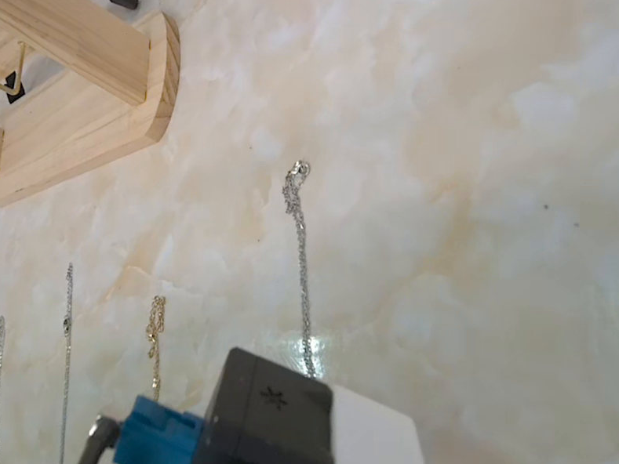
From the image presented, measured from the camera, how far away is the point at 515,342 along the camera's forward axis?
0.634ft

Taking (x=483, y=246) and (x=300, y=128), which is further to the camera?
(x=300, y=128)

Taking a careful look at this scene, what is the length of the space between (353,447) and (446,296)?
0.404ft

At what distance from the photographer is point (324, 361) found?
0.761 ft

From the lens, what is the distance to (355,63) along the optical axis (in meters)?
0.258

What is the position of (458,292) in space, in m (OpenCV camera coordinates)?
(0.054, 0.022, 0.208)

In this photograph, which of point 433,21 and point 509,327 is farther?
point 433,21

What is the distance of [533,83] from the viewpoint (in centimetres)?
21.0

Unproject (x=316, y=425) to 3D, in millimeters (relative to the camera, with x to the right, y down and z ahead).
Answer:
(1, 33, 96)

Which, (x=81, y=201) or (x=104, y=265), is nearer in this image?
(x=104, y=265)

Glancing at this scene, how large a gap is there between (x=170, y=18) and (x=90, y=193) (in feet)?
0.414

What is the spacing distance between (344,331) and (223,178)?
0.111 m

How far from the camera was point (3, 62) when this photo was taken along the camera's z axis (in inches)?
12.07

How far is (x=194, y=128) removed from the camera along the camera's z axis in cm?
31.4

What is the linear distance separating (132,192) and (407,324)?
8.11 inches

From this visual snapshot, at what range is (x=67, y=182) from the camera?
38.9cm

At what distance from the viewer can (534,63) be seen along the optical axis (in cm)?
21.2

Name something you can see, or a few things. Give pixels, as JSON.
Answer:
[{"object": "blue plug", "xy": [156, 442]}]
